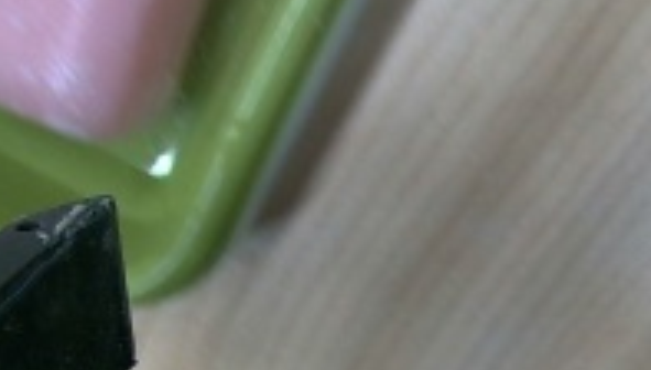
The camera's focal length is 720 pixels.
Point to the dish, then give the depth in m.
(252,127), 0.115 m
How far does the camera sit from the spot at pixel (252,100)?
roughly 0.114 m
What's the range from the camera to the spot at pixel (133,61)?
roughly 0.114 m
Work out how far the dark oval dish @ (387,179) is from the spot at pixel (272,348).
not in frame
